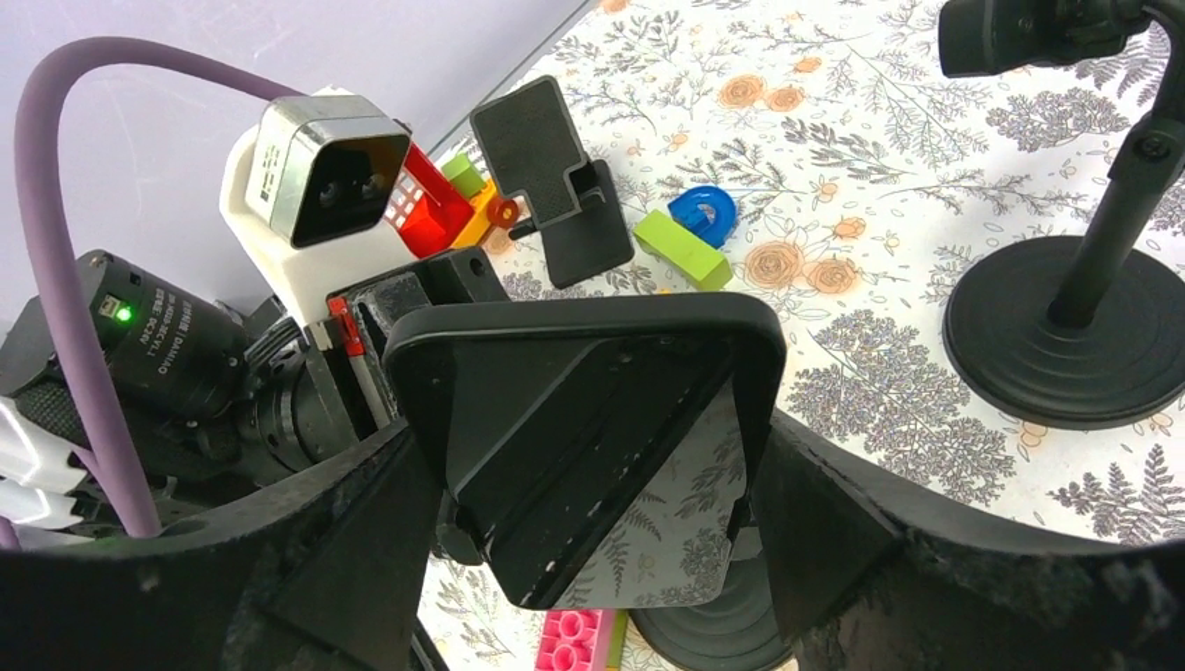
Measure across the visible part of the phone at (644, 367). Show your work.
Real size ≈ 7.5 cm
Endpoints: (444, 480), (762, 302)
Size in pixels = √((762 − 444)² + (480 − 302)²) = 364 px
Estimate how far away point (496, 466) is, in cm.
12.6
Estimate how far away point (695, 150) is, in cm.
49.7
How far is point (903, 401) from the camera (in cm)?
34.2
